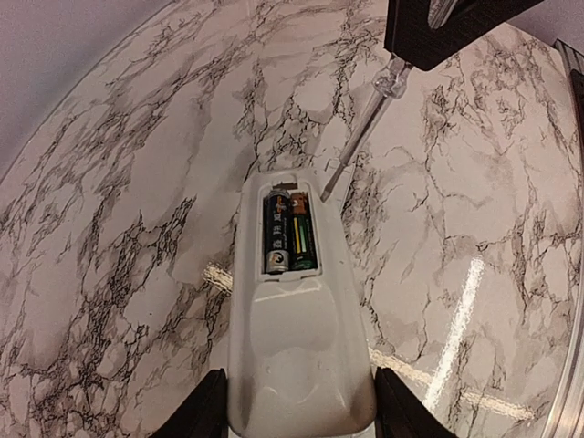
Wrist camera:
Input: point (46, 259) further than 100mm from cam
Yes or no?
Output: Yes.
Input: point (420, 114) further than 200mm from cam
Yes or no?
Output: Yes.
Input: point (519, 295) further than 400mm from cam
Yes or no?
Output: No.
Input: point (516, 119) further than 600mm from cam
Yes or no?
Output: No.
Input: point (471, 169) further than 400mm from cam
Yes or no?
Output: No.
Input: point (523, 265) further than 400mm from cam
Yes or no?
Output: No.
